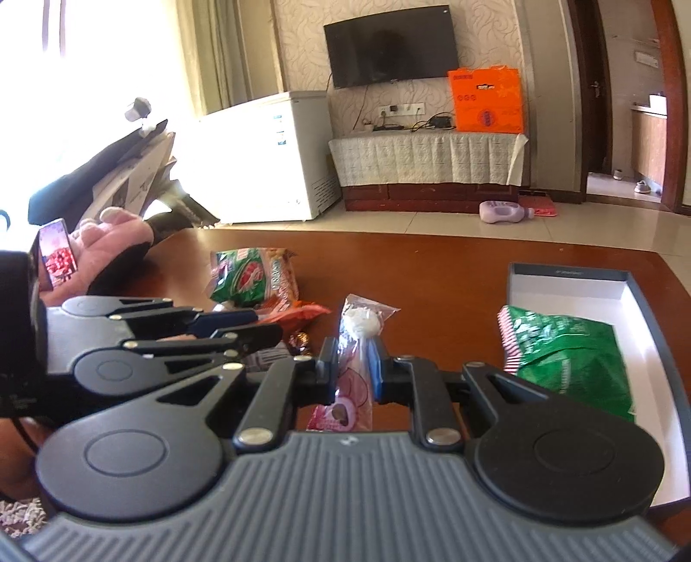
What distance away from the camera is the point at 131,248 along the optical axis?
0.555 meters

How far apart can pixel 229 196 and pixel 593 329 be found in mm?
2329

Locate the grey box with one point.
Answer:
(565,277)

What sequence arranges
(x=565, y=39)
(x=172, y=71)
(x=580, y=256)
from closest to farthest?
1. (x=580, y=256)
2. (x=565, y=39)
3. (x=172, y=71)

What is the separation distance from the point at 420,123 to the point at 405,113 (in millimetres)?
128

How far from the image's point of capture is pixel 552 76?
1.476 metres

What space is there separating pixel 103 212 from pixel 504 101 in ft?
5.835

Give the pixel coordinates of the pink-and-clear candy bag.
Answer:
(355, 346)

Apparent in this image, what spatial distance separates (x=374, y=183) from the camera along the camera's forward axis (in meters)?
1.984

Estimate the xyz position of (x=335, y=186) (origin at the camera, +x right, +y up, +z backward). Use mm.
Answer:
(-113, 581, -2299)

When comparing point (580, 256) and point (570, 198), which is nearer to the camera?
point (580, 256)

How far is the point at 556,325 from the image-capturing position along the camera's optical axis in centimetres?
19.1

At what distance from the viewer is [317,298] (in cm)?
41.4

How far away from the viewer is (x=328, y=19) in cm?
187.1

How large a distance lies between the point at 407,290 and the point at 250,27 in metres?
2.837

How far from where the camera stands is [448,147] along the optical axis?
1.657m

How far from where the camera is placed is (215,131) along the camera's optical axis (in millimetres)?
1936

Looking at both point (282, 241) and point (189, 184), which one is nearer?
point (282, 241)

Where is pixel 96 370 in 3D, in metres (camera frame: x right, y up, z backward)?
(-0.105, -0.043, -0.095)
